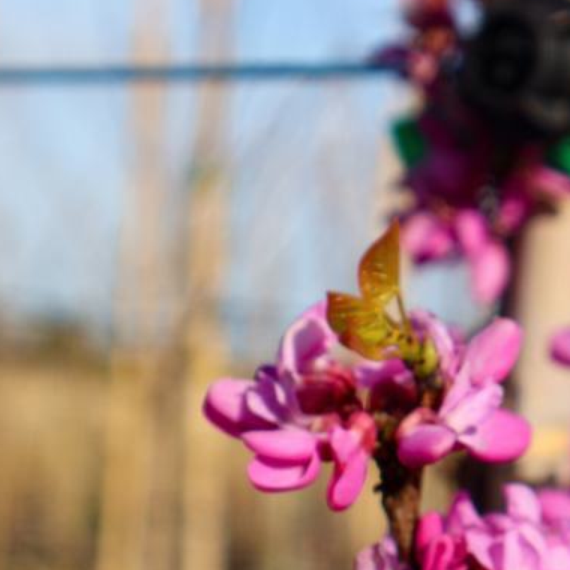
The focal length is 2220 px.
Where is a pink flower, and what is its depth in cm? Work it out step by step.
Pixel: (350, 399)
Endpoints: (215, 423), (503, 393)
Size in pixels = sqrt((503 - 215)**2 + (423 - 393)**2) = 290 px
True size ~ 3.7 cm
Distance from the camera = focal length * true size / size in pixels = 2220 * 3.7 / 290 = 28.3 cm
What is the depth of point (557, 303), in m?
0.40
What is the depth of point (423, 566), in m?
0.29
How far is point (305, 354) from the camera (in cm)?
28.7
